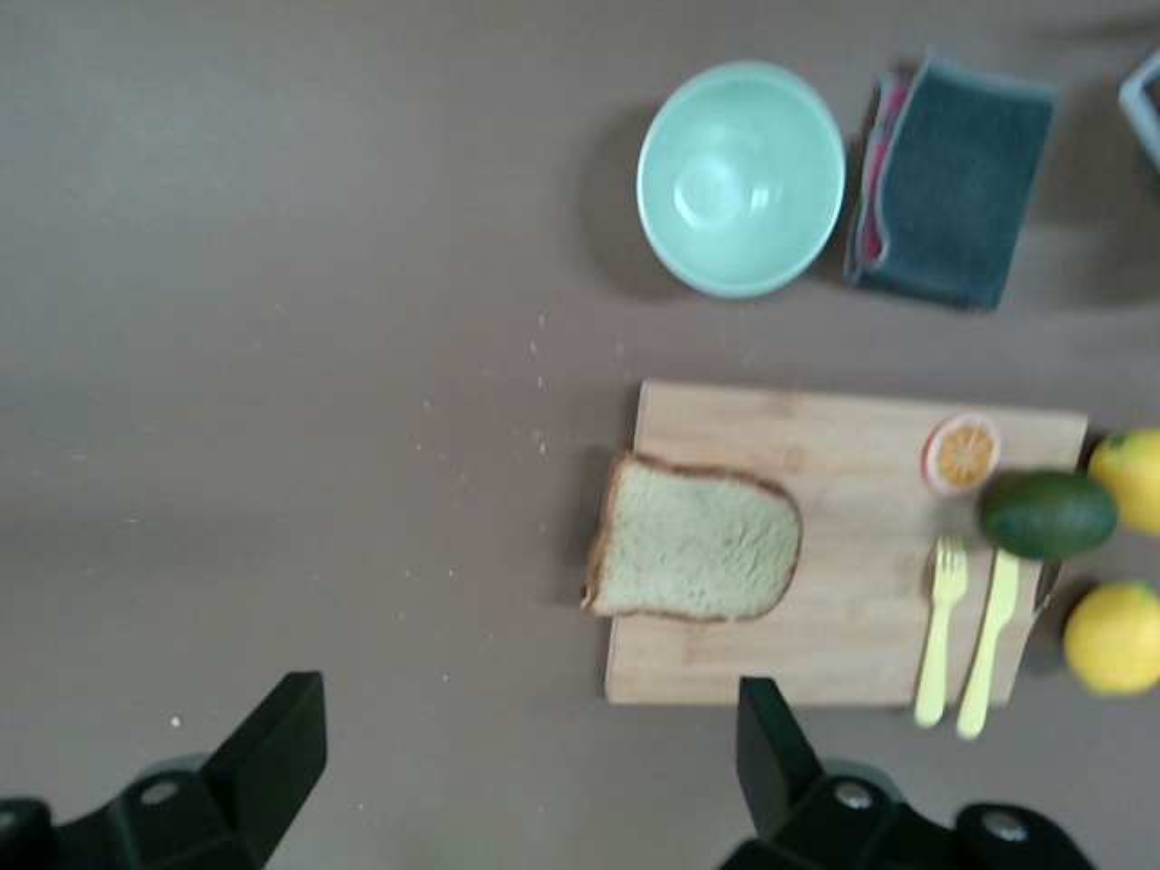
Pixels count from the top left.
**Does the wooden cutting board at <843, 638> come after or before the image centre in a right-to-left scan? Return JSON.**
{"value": "before"}

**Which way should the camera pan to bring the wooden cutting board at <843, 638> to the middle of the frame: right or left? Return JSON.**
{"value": "right"}

